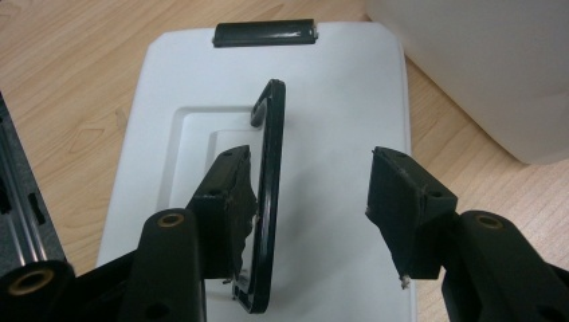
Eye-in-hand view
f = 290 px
Operator: Work out which of pixel (x=78, y=59) and the black clip at (x=265, y=32) is closer to the camera.
Robot: black clip at (x=265, y=32)
Operator: how far is it pixel (x=266, y=91) to the black clip at (x=265, y=32)
[millimetres] Just the number.
Robot: 65
Operator: Say which is more distant from the camera: pixel (x=354, y=220) or pixel (x=59, y=309).
Robot: pixel (x=354, y=220)
Operator: in the picture how much farther away pixel (x=175, y=203) is than pixel (x=548, y=114)
[millimetres] Just the number.
Robot: 42
